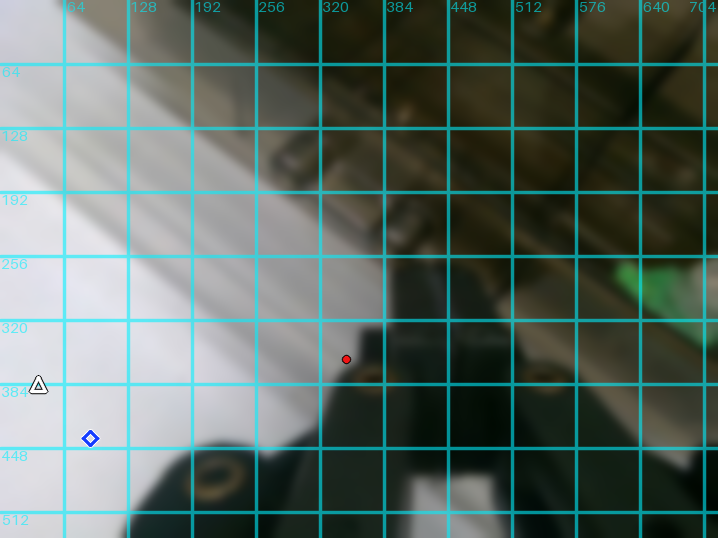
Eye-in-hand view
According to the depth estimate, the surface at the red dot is 13.6cm from the camera.
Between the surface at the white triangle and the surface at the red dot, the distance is 7.6cm.
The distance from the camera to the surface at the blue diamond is 12.0cm.
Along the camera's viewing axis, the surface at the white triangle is 12.4cm out.
